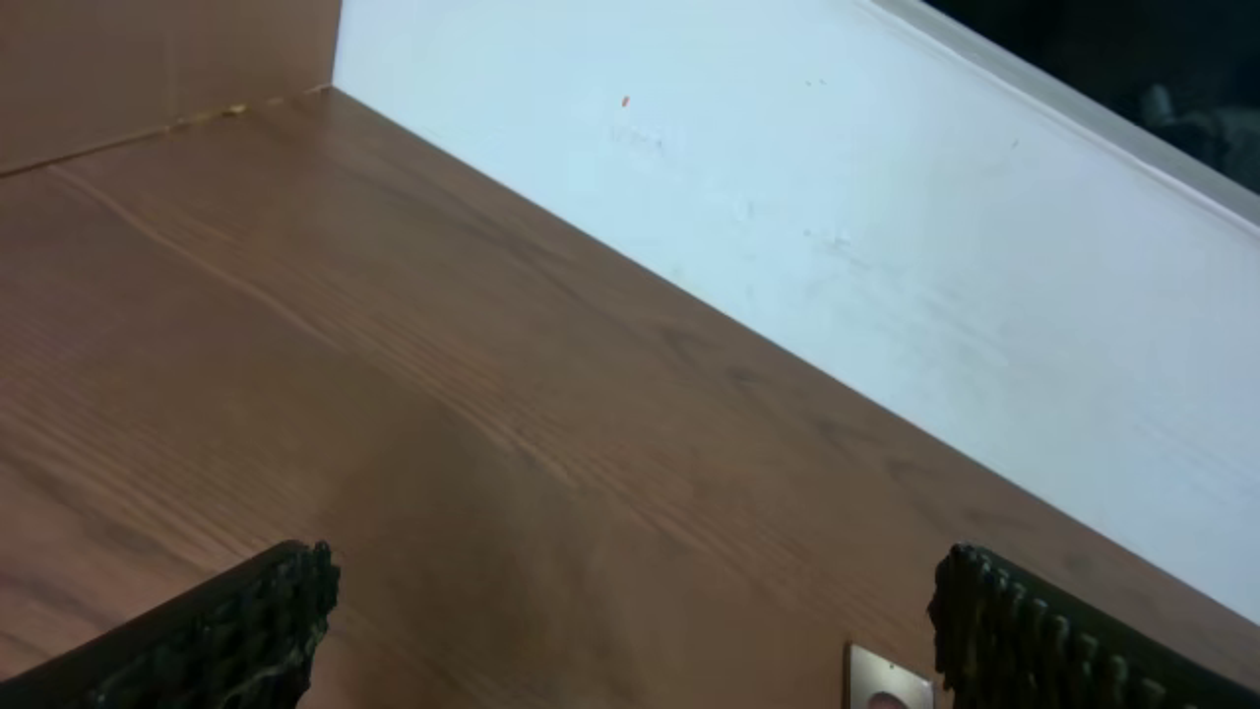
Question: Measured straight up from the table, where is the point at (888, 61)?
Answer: 32 cm

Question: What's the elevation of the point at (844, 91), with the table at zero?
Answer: 28 cm

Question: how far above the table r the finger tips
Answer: 33 cm

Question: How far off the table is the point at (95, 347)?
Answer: 0 cm

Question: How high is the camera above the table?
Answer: 41 cm

